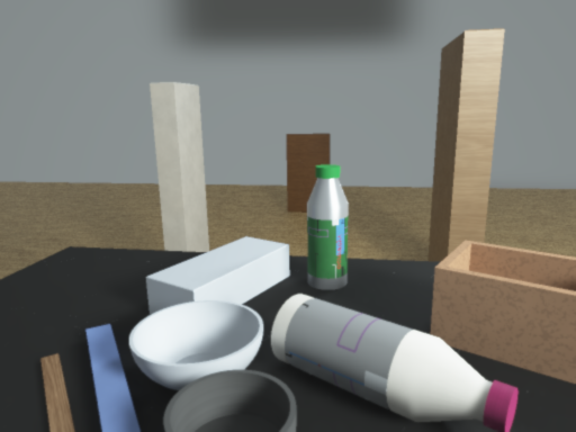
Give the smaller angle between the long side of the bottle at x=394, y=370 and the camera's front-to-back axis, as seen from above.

50 deg

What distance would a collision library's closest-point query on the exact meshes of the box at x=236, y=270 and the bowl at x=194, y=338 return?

0.9 inches

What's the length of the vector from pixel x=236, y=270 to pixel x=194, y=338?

4.1 inches

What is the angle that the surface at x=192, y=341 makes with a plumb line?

46 deg

